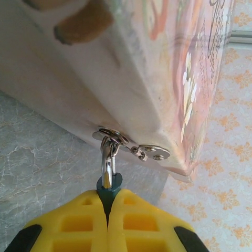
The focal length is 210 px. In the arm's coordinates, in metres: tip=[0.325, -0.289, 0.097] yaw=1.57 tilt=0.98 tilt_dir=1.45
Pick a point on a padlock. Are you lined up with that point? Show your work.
Padlock: at (110, 183)
Spot straight below the gripper: (2, 143)
Offset right in the image ≈ 0.002 m
Offset up in the image ≈ 0.010 m (measured parallel to the ground, though from here the point appears below the landing spot)
Image right, in the arm's axes = (cos(yaw), sin(yaw)) = (cos(1.57), sin(1.57)) = (0.001, 1.000)
Image up, in the arm's axes = (-sin(yaw), cos(yaw)) = (-1.000, 0.001)
Move = offset right * image right + offset up * image up = 0.002 * (0.001, 1.000) + 0.010 * (-1.000, 0.001) = (-0.010, 0.002) m
Target = tip + move = (0.325, -0.289) + (-0.010, 0.002) = (0.315, -0.287) m
Length of the move = sqrt((-0.010)^2 + 0.002^2) = 0.010 m
Lined up (within 0.02 m)? 0.010 < 0.02, so yes
